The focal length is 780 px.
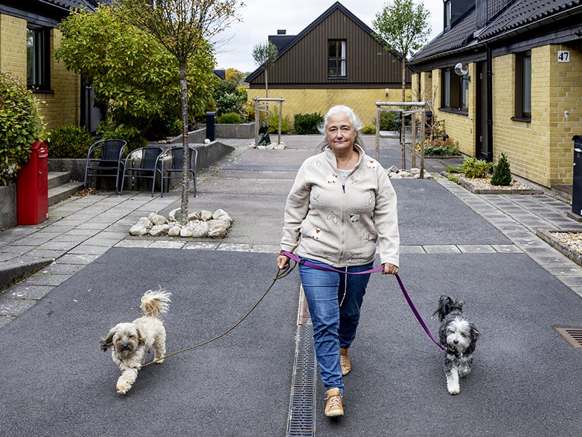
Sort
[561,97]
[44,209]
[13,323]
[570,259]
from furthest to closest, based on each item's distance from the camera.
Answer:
[561,97], [44,209], [570,259], [13,323]

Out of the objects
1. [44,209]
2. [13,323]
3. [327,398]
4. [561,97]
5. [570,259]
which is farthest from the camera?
[561,97]

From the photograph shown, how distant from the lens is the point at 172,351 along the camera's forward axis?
5.87 meters

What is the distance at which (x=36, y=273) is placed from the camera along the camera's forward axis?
8.09m

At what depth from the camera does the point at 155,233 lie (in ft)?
33.2

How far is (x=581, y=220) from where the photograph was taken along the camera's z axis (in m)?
11.3

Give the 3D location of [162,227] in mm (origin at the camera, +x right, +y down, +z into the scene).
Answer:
(-1700, 113, 10251)

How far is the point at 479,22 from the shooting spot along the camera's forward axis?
21.4 meters

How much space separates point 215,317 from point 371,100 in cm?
3468

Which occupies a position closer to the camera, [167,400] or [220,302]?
[167,400]

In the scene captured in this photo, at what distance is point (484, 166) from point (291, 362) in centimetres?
1196

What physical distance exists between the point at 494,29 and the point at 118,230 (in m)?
11.3

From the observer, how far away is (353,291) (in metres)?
4.90

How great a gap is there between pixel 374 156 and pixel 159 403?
17290 mm

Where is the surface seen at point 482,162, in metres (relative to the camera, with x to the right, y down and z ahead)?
(4.12, -1.21, 16.92)

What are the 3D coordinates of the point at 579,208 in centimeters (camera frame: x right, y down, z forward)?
(416, -14, 1138)

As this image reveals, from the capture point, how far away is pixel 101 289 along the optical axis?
7.53m

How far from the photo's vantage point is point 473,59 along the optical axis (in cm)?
2103

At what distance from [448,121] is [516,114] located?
24.9 ft

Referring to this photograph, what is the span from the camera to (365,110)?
132 feet

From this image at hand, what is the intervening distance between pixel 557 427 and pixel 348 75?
120 feet

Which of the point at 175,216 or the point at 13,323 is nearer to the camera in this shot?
the point at 13,323
